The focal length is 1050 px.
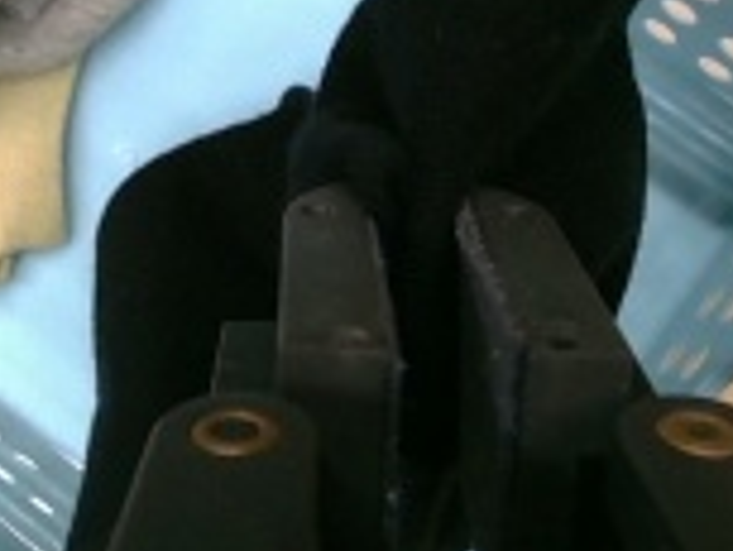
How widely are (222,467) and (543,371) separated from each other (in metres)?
0.025

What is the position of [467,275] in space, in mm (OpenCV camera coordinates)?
(9, 0, 97)

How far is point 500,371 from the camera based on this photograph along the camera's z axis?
0.083 meters

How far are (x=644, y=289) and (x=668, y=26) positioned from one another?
64mm

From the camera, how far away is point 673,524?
64mm

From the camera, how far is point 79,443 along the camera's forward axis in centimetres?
26.4

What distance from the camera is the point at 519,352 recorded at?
7.9 centimetres

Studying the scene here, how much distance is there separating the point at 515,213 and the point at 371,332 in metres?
0.033

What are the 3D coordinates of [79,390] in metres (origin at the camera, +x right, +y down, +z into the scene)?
(-0.073, 0.029, 0.264)

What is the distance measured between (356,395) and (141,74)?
0.203 meters

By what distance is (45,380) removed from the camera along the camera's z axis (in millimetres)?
265

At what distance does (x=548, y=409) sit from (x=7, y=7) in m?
0.200

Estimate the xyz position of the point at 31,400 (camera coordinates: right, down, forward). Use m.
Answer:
(-0.086, 0.032, 0.265)

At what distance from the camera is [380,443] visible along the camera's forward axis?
3.13 inches

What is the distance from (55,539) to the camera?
0.861ft

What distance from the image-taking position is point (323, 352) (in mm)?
78

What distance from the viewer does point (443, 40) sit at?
116mm

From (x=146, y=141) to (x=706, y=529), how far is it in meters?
0.219
